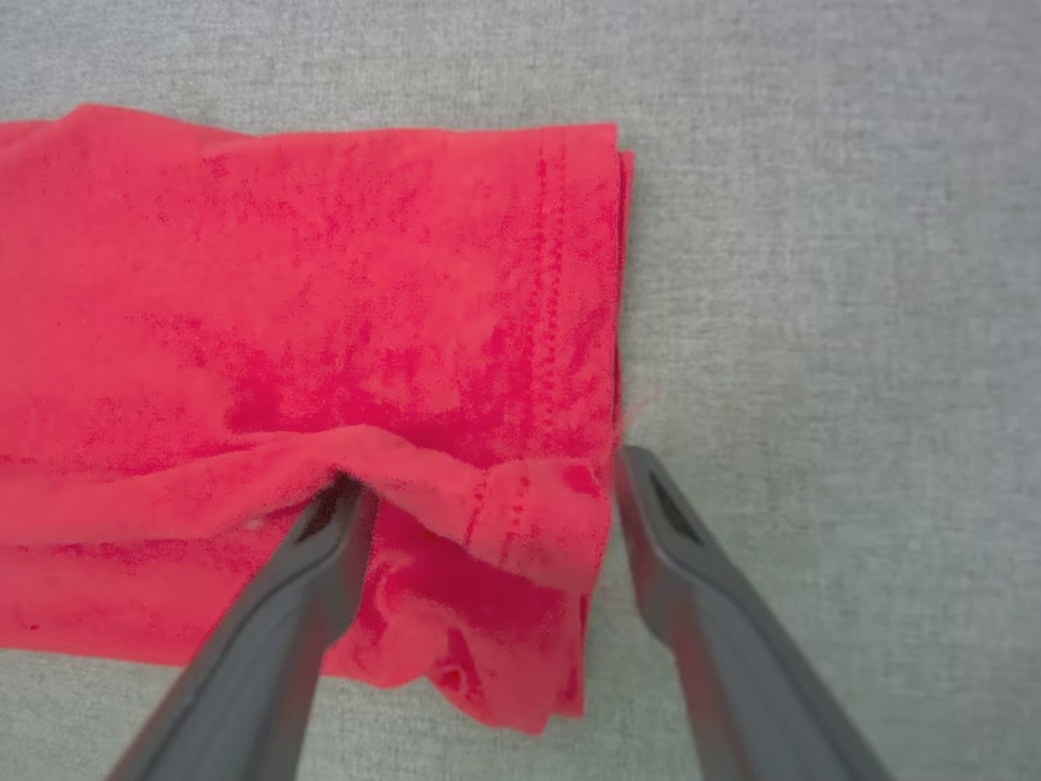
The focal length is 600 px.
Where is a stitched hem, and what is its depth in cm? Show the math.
Position in the image: (584, 279)
Opposite edges: (549, 288), (618, 294)
Span in the image = √((618 - 549)² + (294 - 288)²) = 69 px
Real span ≈ 1.6 cm
Distance from the camera = focal length × real span / span in the image = 600 × 1.6 / 69 = 13.9 cm
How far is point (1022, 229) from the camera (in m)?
0.126
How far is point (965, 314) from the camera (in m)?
0.126
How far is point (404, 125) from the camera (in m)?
0.145
